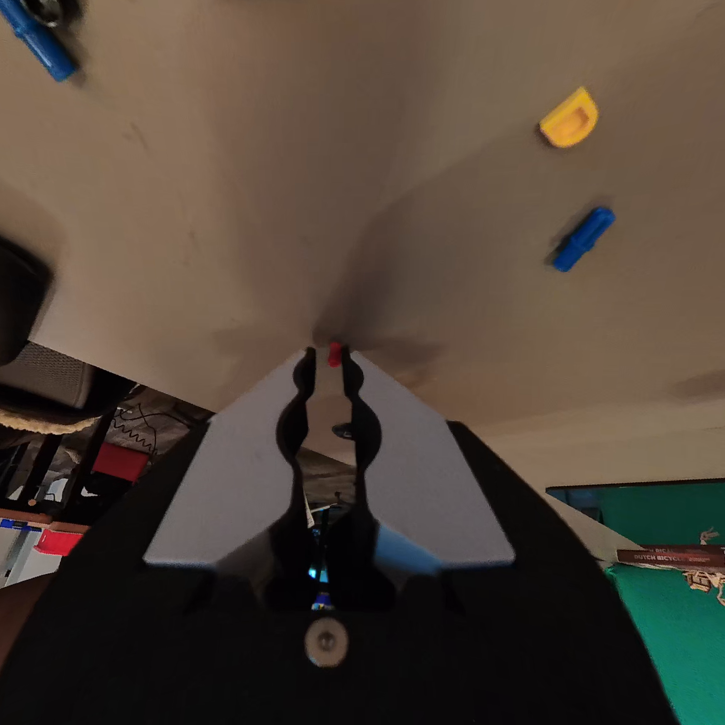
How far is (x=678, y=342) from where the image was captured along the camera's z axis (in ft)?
0.450

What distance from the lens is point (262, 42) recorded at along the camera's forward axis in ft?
0.232

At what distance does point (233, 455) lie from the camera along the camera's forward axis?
0.267 feet

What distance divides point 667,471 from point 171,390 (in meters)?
0.324

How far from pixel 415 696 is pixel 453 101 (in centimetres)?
9.8

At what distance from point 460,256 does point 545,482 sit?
10.42 inches

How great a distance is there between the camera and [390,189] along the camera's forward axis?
0.308 ft

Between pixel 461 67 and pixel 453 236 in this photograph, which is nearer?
pixel 461 67

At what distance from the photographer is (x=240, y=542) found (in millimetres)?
62

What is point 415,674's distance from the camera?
0.044m

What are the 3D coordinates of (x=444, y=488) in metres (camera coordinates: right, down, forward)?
(0.017, 0.027, 0.077)

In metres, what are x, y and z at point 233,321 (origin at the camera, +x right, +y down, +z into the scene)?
(-0.053, -0.016, 0.146)

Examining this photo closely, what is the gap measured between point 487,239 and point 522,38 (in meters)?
0.042

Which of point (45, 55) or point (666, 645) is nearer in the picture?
point (45, 55)

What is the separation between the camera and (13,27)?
6.6cm

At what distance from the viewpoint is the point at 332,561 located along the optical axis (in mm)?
240

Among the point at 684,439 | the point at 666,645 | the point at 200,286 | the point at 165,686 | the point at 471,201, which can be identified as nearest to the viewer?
the point at 165,686

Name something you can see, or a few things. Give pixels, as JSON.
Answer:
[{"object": "small red pin", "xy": [335, 354]}]
